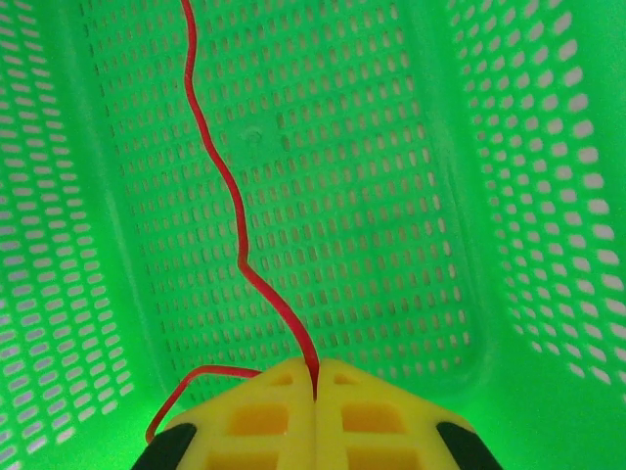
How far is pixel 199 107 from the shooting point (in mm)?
206

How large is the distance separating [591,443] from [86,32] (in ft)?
0.971

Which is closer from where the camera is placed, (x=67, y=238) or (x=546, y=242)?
(x=546, y=242)

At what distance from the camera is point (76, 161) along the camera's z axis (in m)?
0.212

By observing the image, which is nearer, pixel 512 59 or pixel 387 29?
pixel 512 59

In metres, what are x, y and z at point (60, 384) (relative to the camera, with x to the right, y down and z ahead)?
(-0.120, 0.072, 0.185)

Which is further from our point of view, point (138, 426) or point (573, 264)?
point (138, 426)

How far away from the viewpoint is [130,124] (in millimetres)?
215

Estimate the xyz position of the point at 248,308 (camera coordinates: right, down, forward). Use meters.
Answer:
(-0.033, 0.040, 0.212)

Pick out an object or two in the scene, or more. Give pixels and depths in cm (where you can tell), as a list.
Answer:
- green bin (553,206): 12.5 cm
- red wire (222,169)

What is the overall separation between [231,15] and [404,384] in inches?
8.33

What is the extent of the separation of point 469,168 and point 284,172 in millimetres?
89

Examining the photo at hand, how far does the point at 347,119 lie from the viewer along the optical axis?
0.190m

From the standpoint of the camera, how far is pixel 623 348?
0.354ft

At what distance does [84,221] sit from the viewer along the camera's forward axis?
21.1 centimetres

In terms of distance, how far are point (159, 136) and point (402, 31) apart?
0.450 ft

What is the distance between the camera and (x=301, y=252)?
20.4 centimetres

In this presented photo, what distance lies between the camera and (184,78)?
206 millimetres
